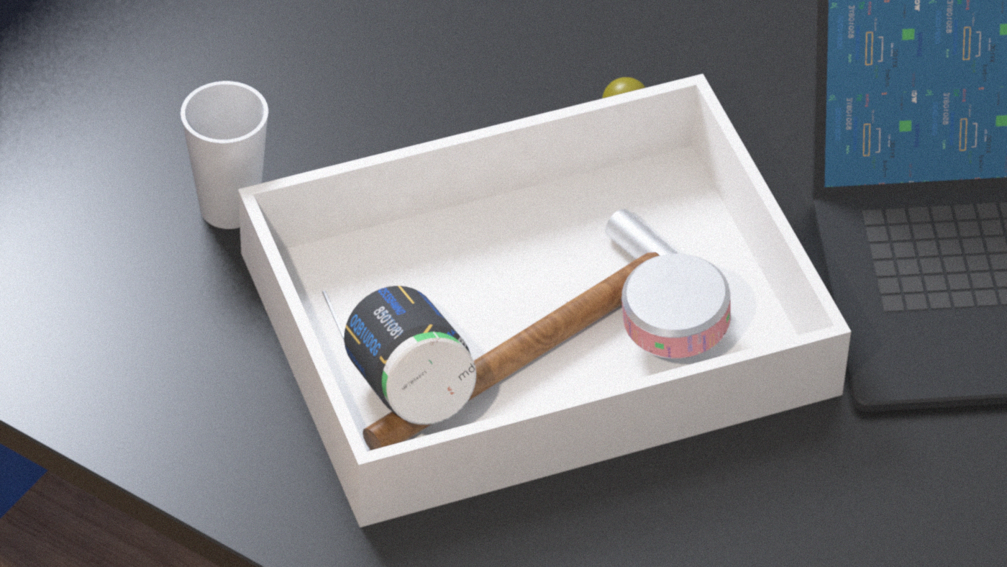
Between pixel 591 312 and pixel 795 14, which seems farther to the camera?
pixel 795 14

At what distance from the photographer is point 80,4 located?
10.142 ft

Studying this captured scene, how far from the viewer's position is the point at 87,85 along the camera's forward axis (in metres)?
3.024

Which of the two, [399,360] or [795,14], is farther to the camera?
[795,14]

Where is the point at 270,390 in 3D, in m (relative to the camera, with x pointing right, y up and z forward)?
(-0.182, -0.084, 2.799)

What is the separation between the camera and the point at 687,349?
9.134ft

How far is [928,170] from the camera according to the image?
2.934 meters

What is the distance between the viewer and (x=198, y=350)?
111.25 inches

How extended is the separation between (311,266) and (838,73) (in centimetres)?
45.4

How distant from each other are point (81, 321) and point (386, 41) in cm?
40.3

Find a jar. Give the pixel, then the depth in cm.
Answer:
[410,355], 269.0 cm

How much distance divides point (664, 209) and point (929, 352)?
0.856ft

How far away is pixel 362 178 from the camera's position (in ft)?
9.415

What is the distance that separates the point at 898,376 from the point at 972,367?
0.196ft

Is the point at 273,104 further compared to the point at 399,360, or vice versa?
the point at 273,104

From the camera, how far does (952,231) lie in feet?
9.550

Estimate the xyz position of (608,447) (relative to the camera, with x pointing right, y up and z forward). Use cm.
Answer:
(8.1, -12.6, 274.8)

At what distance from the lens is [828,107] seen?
290.1 centimetres
